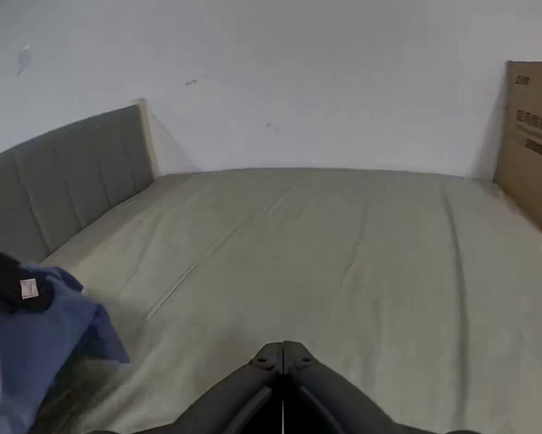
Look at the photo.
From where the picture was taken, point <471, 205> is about 64.3 cm away.
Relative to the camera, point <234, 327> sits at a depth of 36.9 cm.
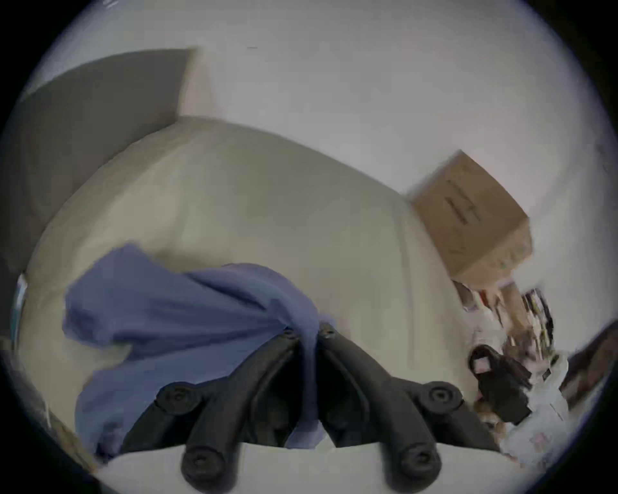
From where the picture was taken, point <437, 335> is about 45.6 cm away.
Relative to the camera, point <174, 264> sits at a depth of 26.8 cm.
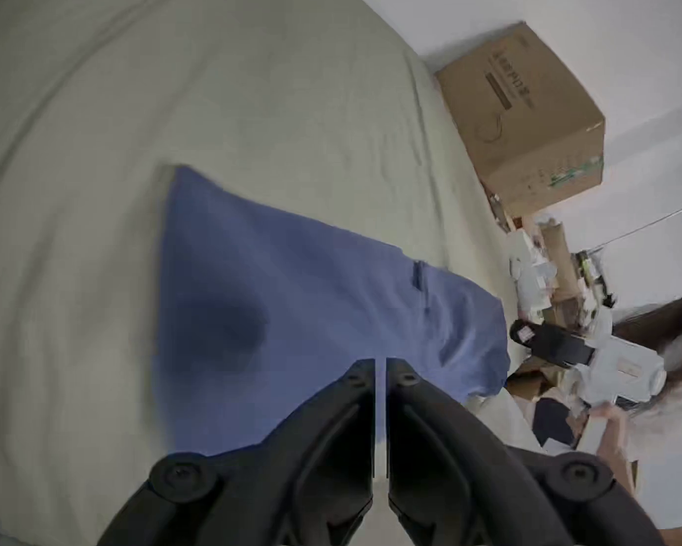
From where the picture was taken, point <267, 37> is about 26.5 cm away.
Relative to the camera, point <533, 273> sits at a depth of 77.6 cm.
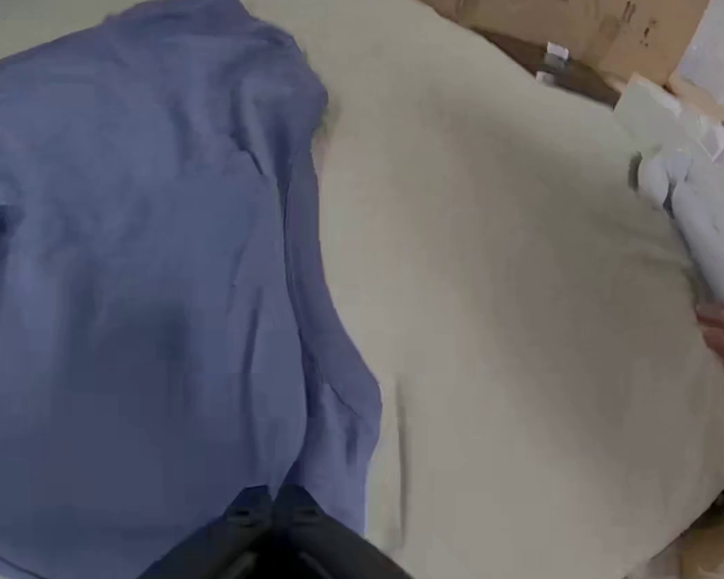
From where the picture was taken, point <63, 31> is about 30.4 cm away.
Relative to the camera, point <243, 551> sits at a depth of 6.5 cm.
